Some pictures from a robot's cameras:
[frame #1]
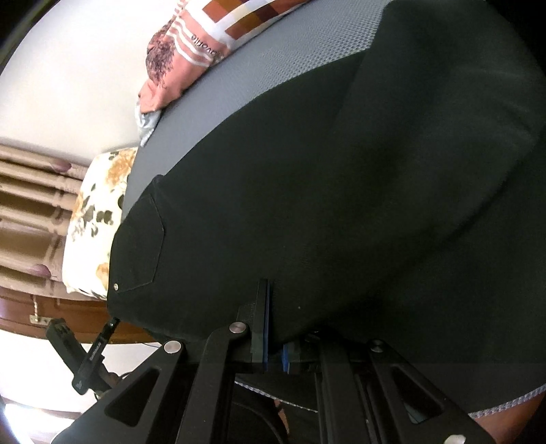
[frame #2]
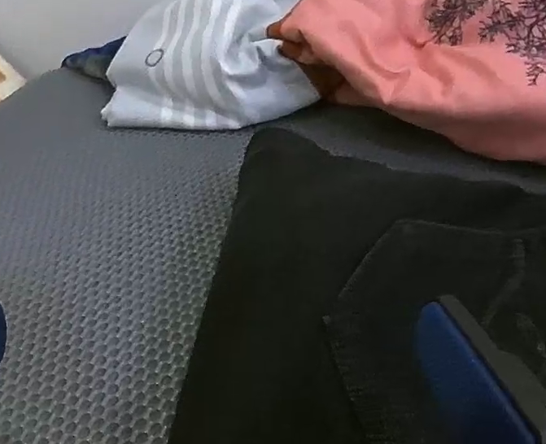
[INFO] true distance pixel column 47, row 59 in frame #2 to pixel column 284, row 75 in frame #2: 31.8 cm.
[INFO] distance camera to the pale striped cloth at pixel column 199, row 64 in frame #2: 31.3 cm.
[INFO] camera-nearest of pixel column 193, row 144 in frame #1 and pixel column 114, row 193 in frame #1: Pixel column 193, row 144 in frame #1.
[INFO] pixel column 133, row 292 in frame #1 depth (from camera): 23.0 cm.
